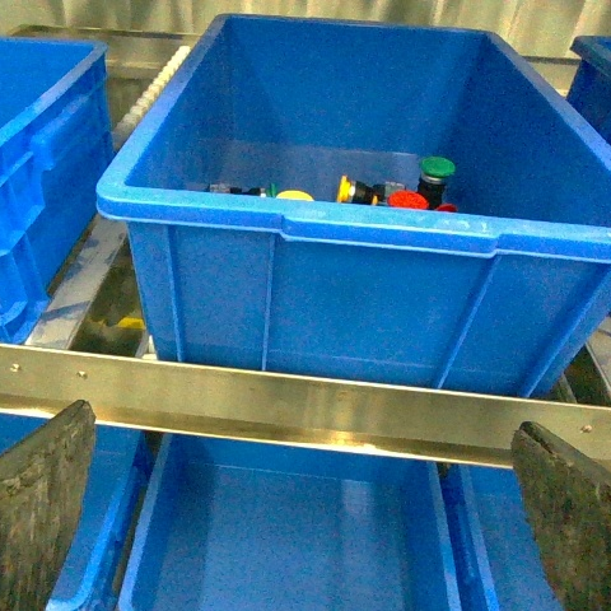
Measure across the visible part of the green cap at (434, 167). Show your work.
Physical size ≈ 4.2 cm
Opposite edges: (420, 167), (455, 167)
Size in pixels = 455 - 420 = 35 px
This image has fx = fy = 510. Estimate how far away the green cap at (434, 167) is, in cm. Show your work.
Distance from the camera = focal length * physical size / size in pixels = 510 * 4.2 / 35 = 61.2 cm
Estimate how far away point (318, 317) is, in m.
0.361
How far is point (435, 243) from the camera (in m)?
0.288
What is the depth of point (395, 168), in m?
0.708
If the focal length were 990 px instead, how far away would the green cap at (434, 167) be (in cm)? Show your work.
Distance from the camera = focal length * physical size / size in pixels = 990 * 4.2 / 35 = 118.8 cm
